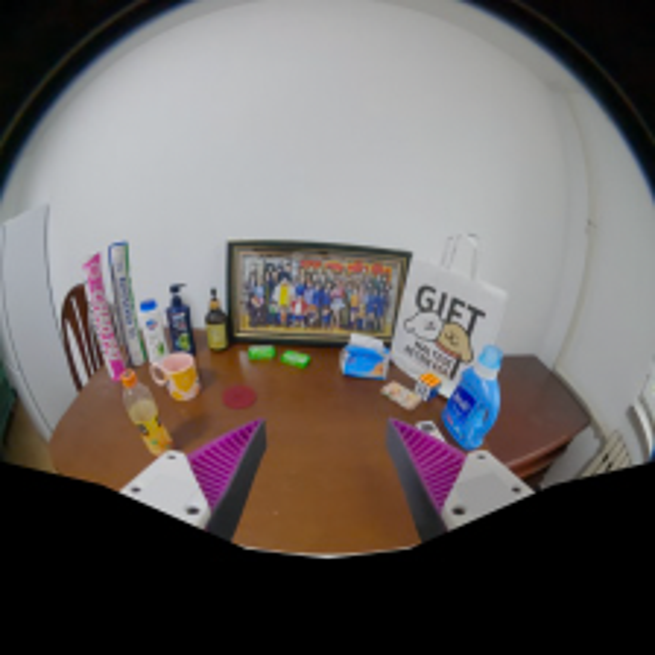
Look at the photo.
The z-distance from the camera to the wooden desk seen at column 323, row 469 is 18.0 in.
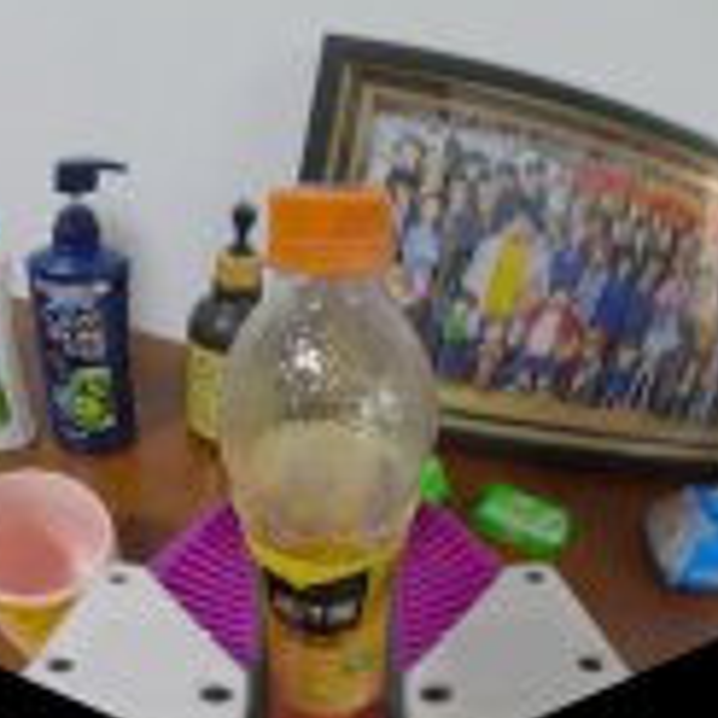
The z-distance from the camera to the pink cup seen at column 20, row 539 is 9.5 in.
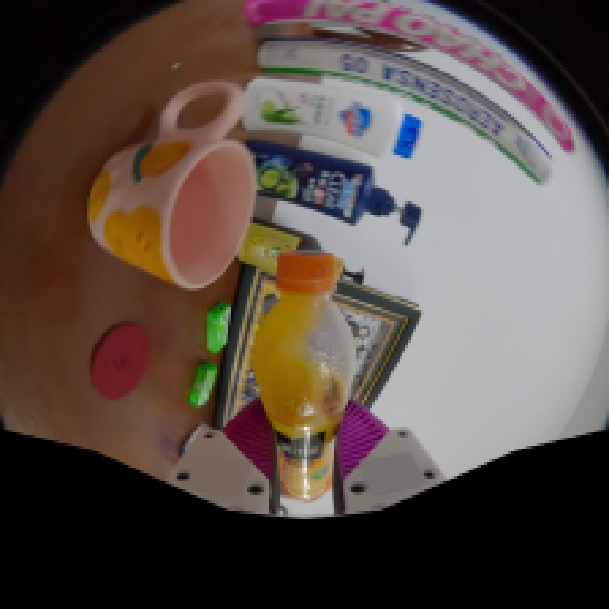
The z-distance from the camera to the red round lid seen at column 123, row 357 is 7.4 in.
